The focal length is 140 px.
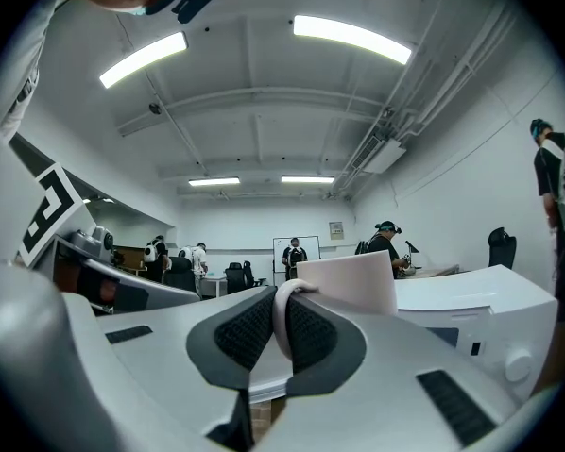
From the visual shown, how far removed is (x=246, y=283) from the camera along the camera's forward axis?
11.248ft

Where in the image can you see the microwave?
[484, 315]

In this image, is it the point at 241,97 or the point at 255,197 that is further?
the point at 255,197

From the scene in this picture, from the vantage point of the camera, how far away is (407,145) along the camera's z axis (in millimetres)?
2013

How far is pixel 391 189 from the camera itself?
2632 millimetres

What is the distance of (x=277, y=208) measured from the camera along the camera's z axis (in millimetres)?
4296

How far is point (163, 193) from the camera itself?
3.336m

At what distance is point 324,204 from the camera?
437.2 cm

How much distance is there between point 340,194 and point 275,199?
2094 mm

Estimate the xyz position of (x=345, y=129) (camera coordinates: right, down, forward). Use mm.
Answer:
(1217, -1861, 2310)

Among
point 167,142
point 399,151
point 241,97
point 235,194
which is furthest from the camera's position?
point 235,194

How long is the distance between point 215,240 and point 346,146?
4.210 metres

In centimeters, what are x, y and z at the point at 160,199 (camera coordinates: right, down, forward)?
(-338.0, -71.0, 320.9)

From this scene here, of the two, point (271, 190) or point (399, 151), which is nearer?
point (399, 151)

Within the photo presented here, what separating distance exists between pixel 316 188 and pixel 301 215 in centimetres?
91.9

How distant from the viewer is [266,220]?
419.2cm

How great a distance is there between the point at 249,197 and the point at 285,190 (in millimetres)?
1162

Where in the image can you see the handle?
[282,315]

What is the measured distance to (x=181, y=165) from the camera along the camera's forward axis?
305.6 cm
